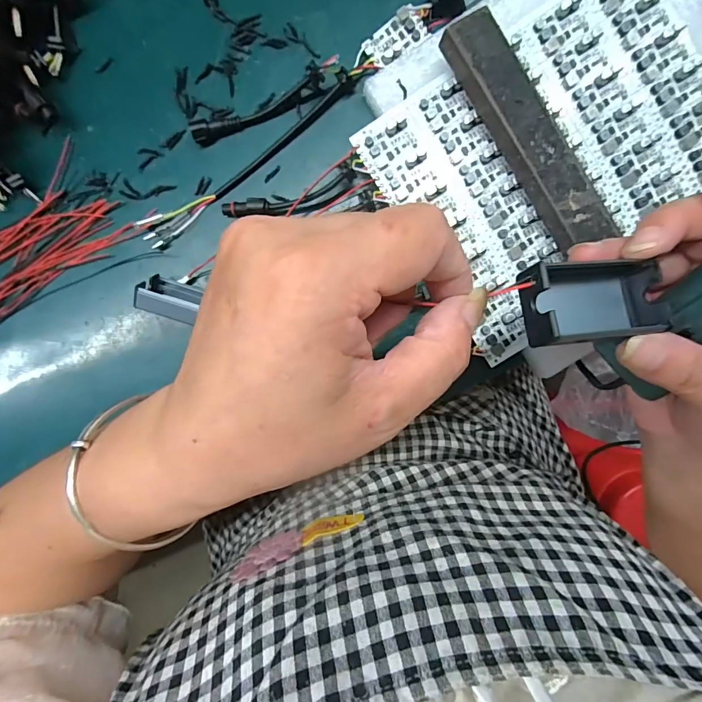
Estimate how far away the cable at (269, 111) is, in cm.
26.1
